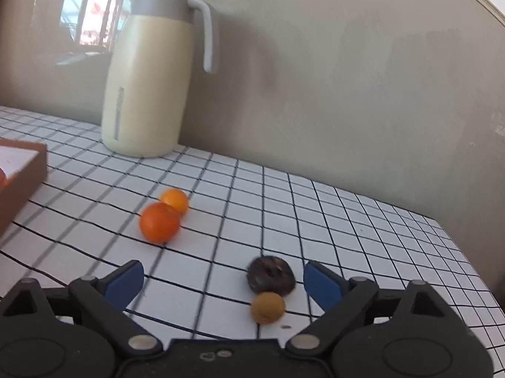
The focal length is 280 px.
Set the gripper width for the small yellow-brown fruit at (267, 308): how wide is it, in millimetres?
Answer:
26mm
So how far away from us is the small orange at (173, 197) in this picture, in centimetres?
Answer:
28.8cm
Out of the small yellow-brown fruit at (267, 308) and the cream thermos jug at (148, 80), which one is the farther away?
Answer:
the cream thermos jug
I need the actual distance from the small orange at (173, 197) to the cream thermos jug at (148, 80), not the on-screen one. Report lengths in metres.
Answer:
0.186m
